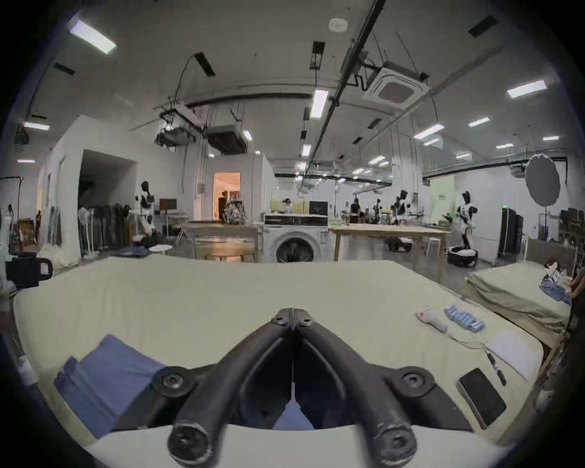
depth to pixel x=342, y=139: 833 centimeters
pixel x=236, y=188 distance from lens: 665 centimeters
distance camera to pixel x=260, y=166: 629 centimeters
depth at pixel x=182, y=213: 544 centimeters
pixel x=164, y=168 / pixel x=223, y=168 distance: 234 centimeters
